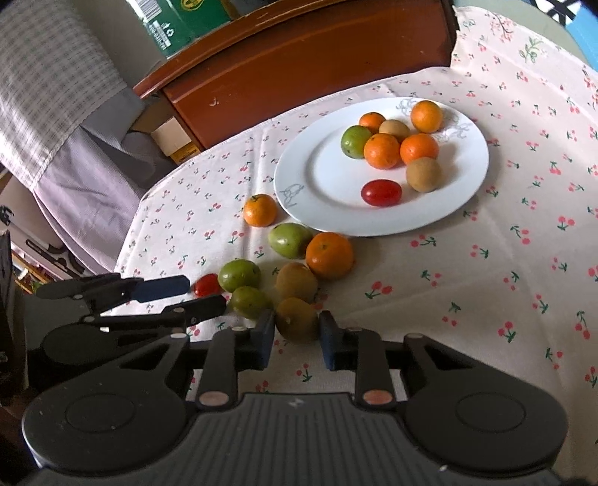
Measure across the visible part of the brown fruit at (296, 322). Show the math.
Physical span ≈ 2.4 cm
Endpoints: (296, 297), (296, 343)
Apparent span = 343 − 297 = 46 px
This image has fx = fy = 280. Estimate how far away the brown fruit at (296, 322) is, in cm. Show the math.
Distance from the camera = focal length × physical span ÷ apparent span = 280 × 2.4 ÷ 46 = 14.6 cm
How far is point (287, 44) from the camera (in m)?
0.30
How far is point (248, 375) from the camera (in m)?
0.17
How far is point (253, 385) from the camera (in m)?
0.17
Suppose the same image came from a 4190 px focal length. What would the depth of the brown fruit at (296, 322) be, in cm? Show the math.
Distance from the camera = focal length × physical span ÷ apparent span = 4190 × 2.4 ÷ 46 = 218.6 cm
